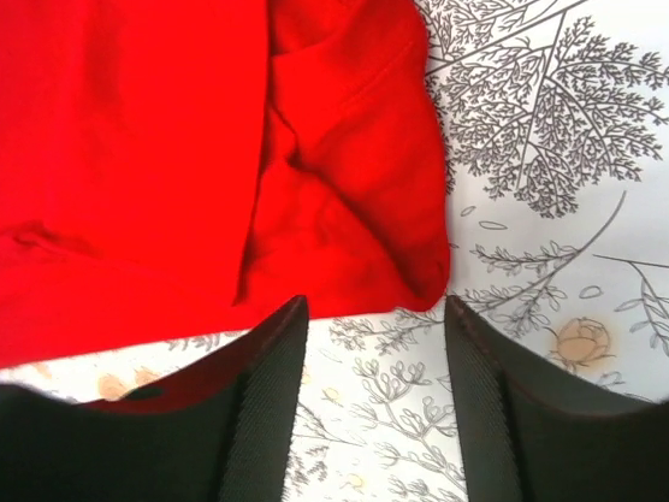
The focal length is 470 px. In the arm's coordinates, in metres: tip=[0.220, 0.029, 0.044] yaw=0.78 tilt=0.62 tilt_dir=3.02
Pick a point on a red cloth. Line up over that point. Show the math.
Red cloth: pixel (179, 192)
Where the gripper would land: (402, 274)
Offset right in the image ≈ -0.103 m
Offset up in the image ≈ 0.019 m
Image right, in the arm's axes = (cos(yaw), sin(yaw)) = (cos(0.78), sin(0.78)) = (0.711, 0.703)
Image up, in the arm's axes = (-sin(yaw), cos(yaw)) = (-0.703, 0.711)
Move = offset right × image right + offset up × image up = -0.103 × (0.711, 0.703) + 0.019 × (-0.703, 0.711) = (-0.087, -0.059) m
Goal = tip + move = (0.220, 0.029) + (-0.087, -0.059) = (0.133, -0.030) m
Distance to move = √((-0.087)² + (-0.059)²) = 0.105 m
Lined up already (within 0.02 m)? 0.105 ≥ 0.02, so no
